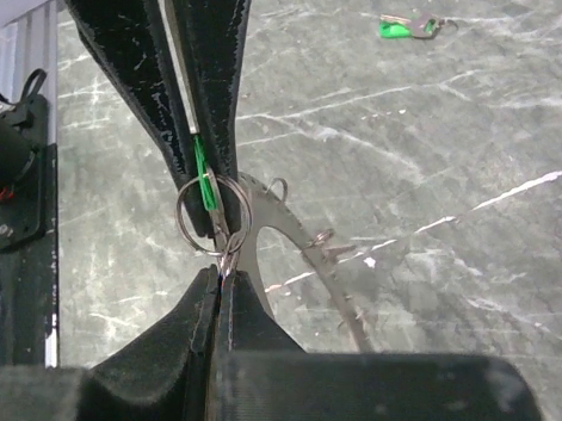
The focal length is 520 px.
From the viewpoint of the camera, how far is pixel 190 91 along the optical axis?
0.123 meters

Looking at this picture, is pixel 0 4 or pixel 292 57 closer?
pixel 292 57

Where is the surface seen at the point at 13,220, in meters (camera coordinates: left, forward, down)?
(0.262, 0.487, 0.009)

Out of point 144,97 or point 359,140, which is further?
point 359,140

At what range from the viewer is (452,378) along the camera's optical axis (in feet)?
0.110

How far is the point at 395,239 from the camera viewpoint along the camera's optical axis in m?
0.360

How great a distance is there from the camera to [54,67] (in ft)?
2.010

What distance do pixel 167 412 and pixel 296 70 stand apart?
1.473 ft

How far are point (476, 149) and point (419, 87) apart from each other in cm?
7.5

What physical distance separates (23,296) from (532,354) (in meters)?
0.400

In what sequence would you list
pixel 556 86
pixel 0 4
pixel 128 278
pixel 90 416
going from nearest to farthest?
1. pixel 90 416
2. pixel 556 86
3. pixel 128 278
4. pixel 0 4

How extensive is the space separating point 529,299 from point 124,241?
0.309m

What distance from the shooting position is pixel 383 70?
0.437m

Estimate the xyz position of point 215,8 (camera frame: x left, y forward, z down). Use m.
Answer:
(0.014, 0.110, -0.043)

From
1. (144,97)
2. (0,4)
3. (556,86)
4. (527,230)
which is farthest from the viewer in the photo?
(0,4)

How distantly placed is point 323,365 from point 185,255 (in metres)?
0.386

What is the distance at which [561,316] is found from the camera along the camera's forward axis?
303mm

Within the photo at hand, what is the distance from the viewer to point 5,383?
3.2cm

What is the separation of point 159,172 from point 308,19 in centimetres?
20.4

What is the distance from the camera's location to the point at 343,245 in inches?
14.55

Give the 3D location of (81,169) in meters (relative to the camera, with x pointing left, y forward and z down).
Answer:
(0.200, 0.505, -0.041)

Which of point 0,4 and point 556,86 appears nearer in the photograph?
point 556,86

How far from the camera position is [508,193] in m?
0.349
